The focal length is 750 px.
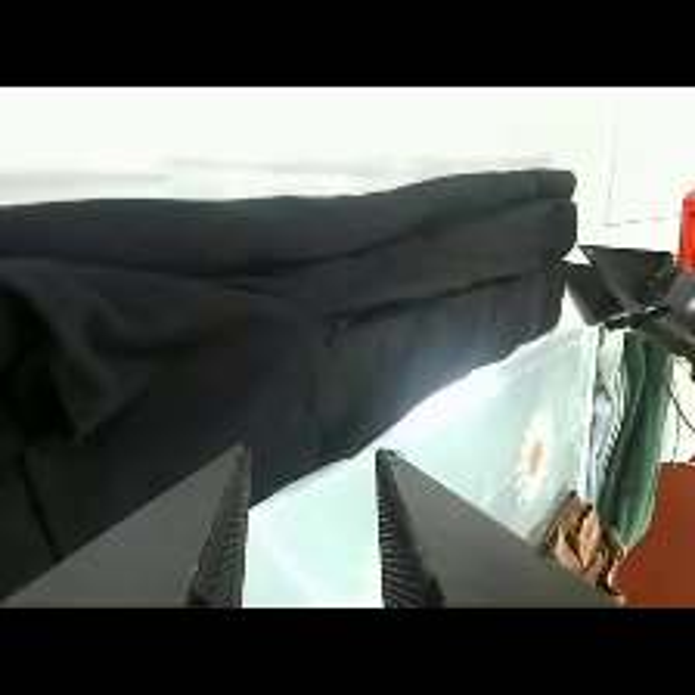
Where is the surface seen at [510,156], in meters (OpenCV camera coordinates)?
(0.152, -0.166, 0.608)

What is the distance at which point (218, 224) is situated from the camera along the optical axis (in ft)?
1.130

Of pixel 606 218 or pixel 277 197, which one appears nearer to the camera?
pixel 277 197

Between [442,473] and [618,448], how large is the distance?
1.650 ft

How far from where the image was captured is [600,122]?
0.786 metres

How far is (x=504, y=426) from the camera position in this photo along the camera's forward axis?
2.286 ft

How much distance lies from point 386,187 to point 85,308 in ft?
0.773

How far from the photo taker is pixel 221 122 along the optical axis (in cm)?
34.0

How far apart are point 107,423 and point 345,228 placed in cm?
18.7

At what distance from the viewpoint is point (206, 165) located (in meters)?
0.336

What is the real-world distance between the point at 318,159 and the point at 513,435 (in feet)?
1.351

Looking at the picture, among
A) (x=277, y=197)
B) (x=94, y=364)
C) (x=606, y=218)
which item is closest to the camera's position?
(x=94, y=364)

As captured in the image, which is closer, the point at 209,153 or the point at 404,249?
the point at 209,153

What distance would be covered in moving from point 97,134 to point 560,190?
1.674 feet

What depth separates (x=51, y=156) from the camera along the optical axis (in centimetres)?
27.3

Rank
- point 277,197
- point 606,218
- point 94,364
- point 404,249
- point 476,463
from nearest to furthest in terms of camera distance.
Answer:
point 94,364, point 277,197, point 404,249, point 476,463, point 606,218

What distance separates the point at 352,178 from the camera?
43.2 cm

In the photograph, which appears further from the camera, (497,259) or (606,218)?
(606,218)

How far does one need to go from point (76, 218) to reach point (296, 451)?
190 millimetres

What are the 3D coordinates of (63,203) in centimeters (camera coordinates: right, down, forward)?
(-9.8, -5.9, 28.0)

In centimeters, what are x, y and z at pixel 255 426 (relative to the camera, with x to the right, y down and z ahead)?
(-3.5, 3.4, 38.3)

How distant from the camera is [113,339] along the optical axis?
0.990 feet

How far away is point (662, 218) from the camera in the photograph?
43.59 inches
